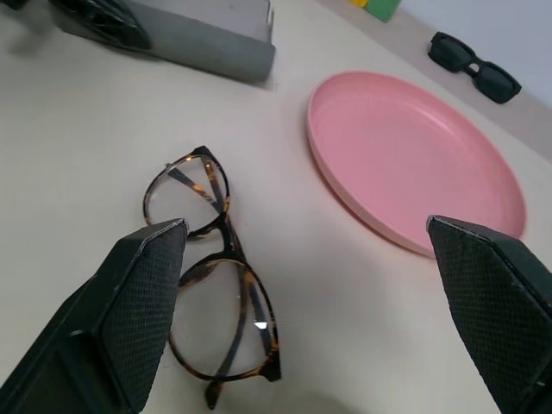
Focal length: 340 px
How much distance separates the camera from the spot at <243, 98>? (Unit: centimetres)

28 centimetres.

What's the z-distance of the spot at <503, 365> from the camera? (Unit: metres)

0.07 metres.

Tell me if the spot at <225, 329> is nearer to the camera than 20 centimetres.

Yes.

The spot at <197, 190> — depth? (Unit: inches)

8 inches.

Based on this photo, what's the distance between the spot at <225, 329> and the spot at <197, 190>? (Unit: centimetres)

8 centimetres.

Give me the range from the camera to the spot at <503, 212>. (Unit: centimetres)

28 centimetres.

